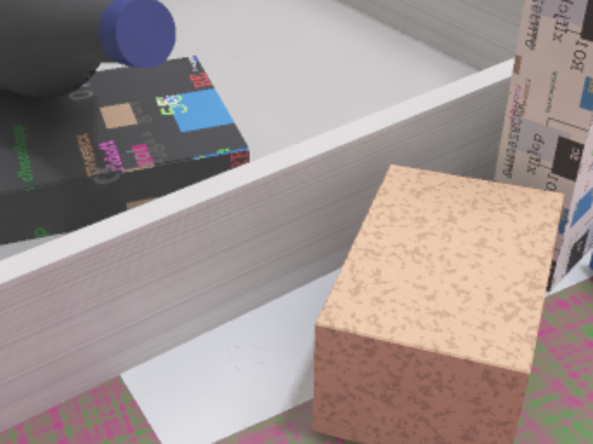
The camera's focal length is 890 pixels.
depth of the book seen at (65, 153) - 49.0 cm
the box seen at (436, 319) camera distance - 34.0 cm
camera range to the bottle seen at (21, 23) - 44.5 cm
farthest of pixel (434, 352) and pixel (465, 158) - pixel (465, 158)
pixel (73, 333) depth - 37.3 cm
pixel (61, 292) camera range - 35.9 cm
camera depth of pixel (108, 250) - 36.3 cm
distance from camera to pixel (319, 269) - 45.5 cm
